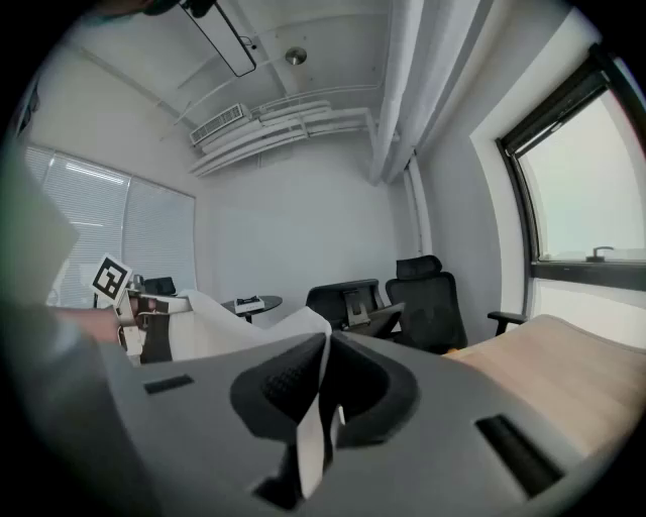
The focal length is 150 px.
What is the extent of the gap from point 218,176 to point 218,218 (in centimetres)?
86.6

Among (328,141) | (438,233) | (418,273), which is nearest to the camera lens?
(418,273)

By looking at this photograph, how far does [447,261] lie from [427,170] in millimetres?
952

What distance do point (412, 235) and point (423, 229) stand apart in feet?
1.70

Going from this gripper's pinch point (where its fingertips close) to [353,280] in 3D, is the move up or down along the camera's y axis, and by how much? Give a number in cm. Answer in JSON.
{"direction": "down", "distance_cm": 23.9}

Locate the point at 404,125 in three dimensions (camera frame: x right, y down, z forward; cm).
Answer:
(61.6, -103.8, 90.1)

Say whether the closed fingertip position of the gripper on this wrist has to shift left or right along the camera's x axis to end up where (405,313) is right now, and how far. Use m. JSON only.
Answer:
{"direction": "right", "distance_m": 0.521}

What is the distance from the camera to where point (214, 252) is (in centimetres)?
226.1

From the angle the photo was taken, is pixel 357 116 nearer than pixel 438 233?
No

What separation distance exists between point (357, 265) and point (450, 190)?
4.152 ft

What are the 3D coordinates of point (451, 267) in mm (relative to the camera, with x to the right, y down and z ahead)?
(1129, 92, 1141)

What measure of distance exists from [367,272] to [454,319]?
3.721ft

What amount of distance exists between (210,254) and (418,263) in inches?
117.10

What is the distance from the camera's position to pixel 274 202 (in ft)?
6.77

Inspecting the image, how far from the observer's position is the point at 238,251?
2.17 m

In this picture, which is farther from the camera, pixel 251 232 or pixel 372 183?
pixel 251 232

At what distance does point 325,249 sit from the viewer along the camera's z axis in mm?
1936

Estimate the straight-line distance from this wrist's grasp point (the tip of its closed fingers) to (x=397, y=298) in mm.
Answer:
1012

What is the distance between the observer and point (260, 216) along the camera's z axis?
2.10 m

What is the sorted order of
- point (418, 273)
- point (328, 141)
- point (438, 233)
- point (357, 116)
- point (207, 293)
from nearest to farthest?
point (418, 273)
point (438, 233)
point (357, 116)
point (328, 141)
point (207, 293)

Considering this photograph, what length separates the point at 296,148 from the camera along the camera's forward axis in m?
2.02

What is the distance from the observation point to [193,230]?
201.8cm

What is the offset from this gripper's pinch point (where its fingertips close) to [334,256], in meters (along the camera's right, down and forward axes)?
(0.114, -0.052, 1.809)

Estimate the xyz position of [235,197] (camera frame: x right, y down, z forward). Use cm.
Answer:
(-148.9, -98.0, 219.6)

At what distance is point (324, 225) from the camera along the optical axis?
6.358ft

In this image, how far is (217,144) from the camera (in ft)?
5.27

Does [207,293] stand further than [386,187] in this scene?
Yes
